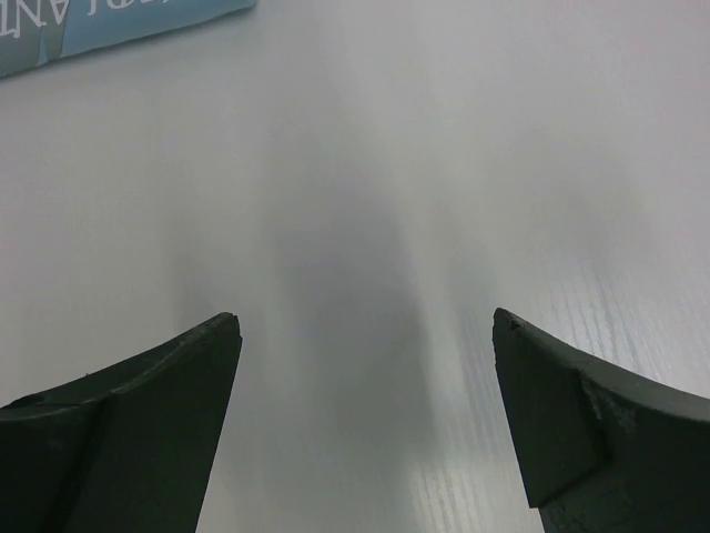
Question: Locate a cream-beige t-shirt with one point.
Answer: not in the image

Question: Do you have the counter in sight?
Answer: yes

